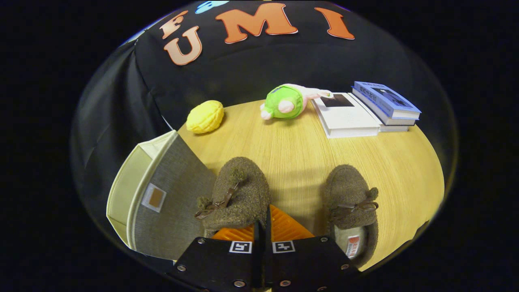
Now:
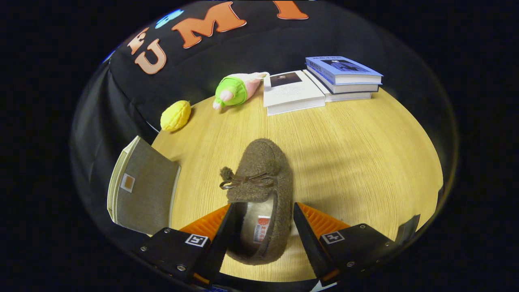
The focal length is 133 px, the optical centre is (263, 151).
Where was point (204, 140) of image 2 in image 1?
[251, 153]
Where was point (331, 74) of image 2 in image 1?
[389, 107]
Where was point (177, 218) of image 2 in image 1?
hidden
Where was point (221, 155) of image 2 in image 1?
[282, 174]
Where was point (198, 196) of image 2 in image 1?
hidden
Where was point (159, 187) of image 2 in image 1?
[191, 207]
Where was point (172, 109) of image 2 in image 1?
[204, 108]
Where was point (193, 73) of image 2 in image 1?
[229, 73]
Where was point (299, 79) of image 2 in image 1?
[350, 103]
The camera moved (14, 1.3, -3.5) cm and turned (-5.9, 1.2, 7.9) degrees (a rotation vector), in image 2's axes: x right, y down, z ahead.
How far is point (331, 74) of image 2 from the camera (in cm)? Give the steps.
Same point in image 1: (389, 107)
Lens distortion: too large to triangulate
Depth ≈ 23.7 cm
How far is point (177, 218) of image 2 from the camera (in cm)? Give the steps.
Same point in image 1: hidden, so can't triangulate
Depth ≈ 23.6 cm
